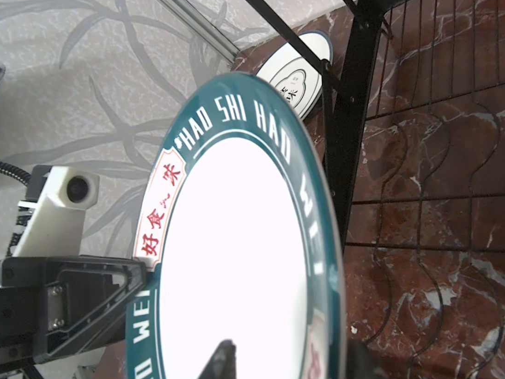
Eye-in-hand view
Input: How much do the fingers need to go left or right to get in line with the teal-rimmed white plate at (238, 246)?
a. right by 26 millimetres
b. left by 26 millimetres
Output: b
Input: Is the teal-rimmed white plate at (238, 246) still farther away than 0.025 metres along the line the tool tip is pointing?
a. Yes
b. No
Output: a
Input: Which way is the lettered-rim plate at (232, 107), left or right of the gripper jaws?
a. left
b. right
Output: a
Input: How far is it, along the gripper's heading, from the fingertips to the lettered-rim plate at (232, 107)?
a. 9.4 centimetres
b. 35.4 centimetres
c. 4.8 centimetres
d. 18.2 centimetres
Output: a
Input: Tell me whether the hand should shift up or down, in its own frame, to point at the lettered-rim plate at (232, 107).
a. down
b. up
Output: b
